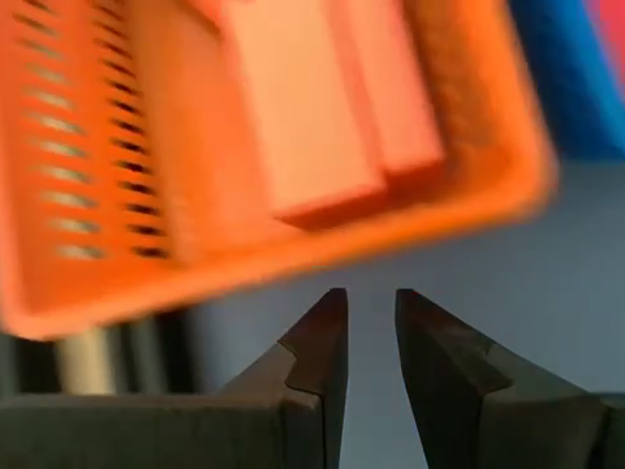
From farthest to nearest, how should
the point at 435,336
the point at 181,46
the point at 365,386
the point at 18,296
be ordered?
1. the point at 181,46
2. the point at 365,386
3. the point at 18,296
4. the point at 435,336

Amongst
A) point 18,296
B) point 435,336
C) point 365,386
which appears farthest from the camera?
point 365,386

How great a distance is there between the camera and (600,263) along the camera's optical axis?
114mm

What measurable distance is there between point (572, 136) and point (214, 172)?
110mm

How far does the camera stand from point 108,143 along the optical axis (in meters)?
0.137

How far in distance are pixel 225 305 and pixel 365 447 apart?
6.3 centimetres

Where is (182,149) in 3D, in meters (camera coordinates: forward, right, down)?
(0.150, -0.045, -0.030)

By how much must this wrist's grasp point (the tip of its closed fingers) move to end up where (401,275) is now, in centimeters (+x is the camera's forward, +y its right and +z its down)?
(1.9, 1.2, -0.8)

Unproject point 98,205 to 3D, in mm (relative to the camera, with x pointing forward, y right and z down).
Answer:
(129, -64, -9)

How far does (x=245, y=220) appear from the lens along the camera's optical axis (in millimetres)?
141

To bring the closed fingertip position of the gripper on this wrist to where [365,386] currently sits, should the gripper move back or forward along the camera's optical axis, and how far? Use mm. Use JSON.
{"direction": "forward", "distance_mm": 19}

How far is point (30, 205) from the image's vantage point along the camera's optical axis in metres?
0.112

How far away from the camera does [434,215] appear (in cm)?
8.2

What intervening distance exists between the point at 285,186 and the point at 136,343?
0.242ft

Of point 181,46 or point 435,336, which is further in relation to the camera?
point 181,46

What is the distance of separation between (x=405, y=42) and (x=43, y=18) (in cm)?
10.8

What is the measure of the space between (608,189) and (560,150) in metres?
0.017

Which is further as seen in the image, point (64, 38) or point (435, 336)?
point (64, 38)

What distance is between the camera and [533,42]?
11.1 centimetres

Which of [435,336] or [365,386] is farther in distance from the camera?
[365,386]

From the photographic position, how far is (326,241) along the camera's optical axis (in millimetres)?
88

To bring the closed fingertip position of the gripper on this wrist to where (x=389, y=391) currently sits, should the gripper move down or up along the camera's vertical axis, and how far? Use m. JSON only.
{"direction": "down", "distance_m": 0.027}

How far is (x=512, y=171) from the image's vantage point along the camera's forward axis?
77 mm

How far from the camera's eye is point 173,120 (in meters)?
0.151

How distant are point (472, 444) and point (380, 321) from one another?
0.069 metres

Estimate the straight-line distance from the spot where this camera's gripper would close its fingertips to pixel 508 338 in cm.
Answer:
4.3

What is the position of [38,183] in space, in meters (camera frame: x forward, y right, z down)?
(0.115, -0.073, -0.014)
